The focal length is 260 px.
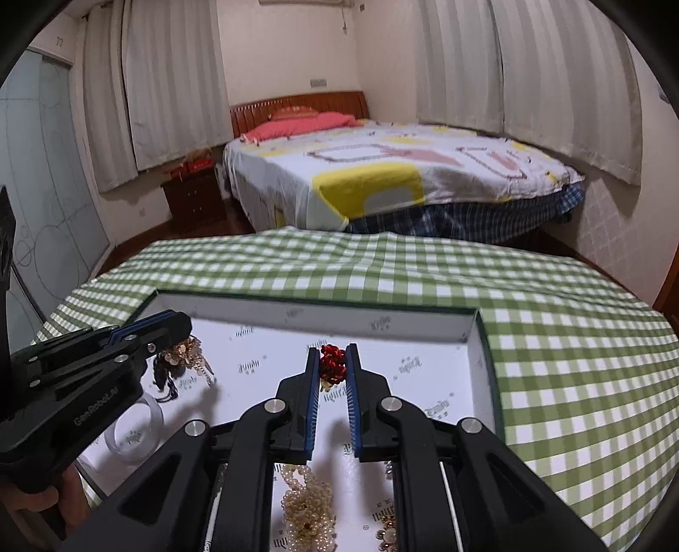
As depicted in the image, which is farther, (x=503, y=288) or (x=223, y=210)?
(x=223, y=210)

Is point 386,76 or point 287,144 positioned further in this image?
point 386,76

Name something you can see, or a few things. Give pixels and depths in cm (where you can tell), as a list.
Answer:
- red flower ornament (332,360): 11.2 cm
- clear bangle (133,429)

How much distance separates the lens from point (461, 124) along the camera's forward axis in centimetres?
129.6

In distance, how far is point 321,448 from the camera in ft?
0.47

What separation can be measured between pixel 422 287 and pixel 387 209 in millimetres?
254

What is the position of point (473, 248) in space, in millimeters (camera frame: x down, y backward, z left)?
(-65, -345, -215)

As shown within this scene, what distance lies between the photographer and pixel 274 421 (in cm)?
6.8

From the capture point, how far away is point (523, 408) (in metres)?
0.14

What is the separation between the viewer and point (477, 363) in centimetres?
16.0

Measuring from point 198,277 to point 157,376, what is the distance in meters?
0.17

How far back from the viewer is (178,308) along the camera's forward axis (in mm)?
258

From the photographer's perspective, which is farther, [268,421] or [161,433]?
[161,433]

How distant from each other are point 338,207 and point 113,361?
0.39m

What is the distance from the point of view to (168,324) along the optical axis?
13.4 cm

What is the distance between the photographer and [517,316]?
20.0 cm

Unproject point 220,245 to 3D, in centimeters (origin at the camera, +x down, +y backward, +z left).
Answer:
(-7.5, -39.1, 17.9)

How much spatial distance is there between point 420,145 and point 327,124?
4.433 feet
